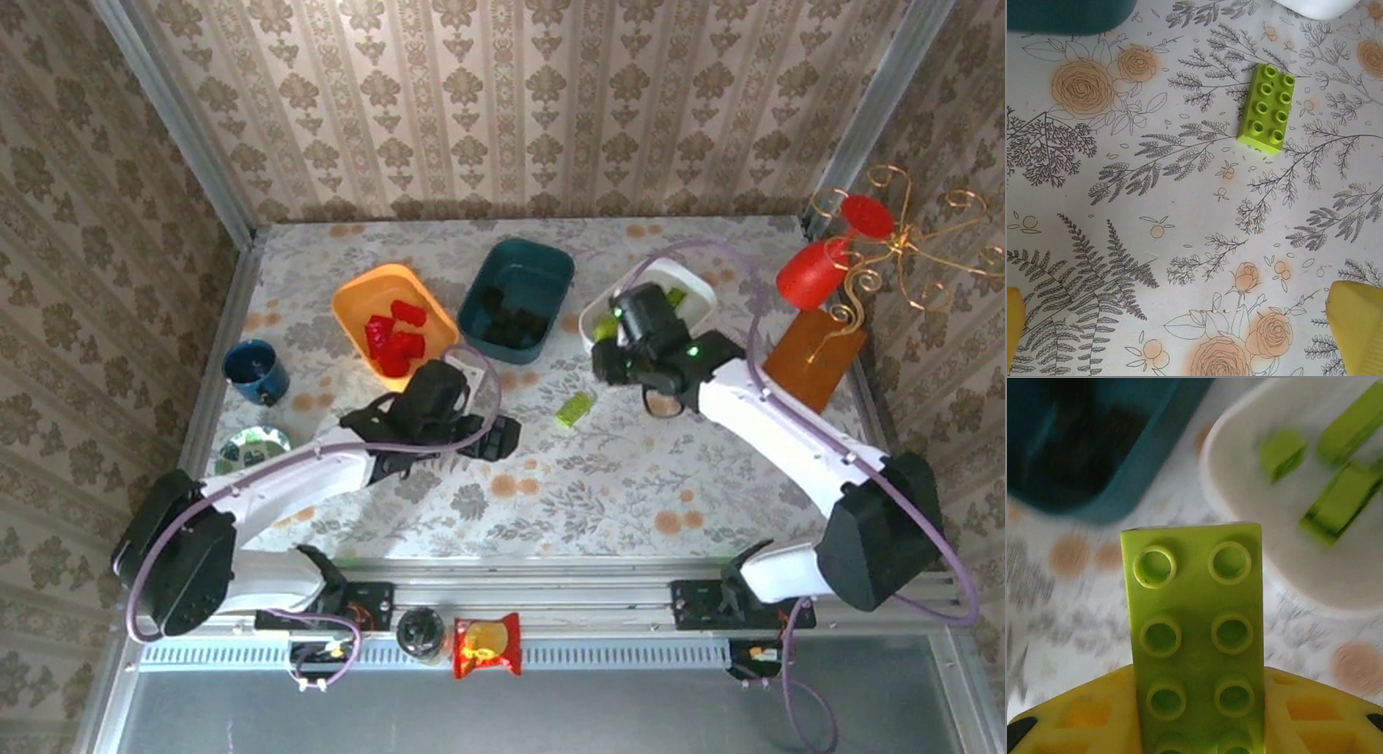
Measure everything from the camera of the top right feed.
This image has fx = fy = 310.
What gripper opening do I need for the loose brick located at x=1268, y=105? 3.3 cm
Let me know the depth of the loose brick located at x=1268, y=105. 21.8 cm
